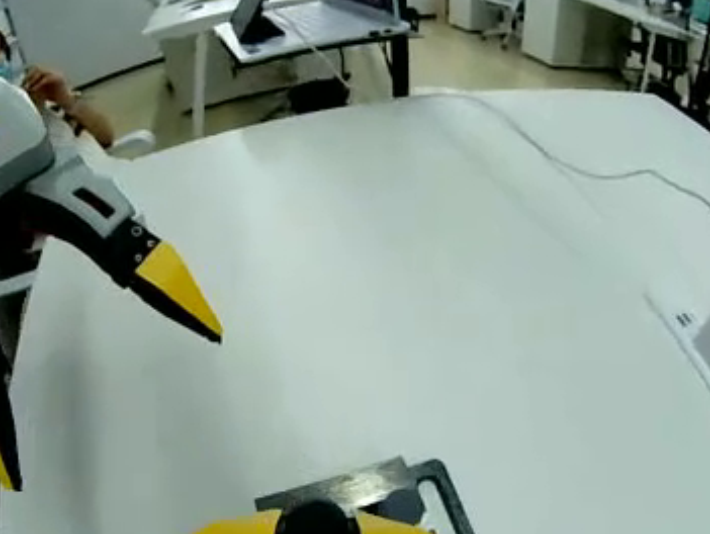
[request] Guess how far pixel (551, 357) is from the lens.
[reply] approx. 29.1 centimeters
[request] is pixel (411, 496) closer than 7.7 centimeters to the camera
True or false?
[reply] false
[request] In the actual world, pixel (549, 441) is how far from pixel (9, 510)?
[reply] approx. 38.1 centimeters
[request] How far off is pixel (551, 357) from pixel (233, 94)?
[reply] approx. 285.9 centimeters
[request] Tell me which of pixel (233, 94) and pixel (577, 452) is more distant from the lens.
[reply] pixel (233, 94)
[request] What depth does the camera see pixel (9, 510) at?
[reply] approx. 19.3 centimeters
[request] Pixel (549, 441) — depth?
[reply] approx. 24.3 centimeters
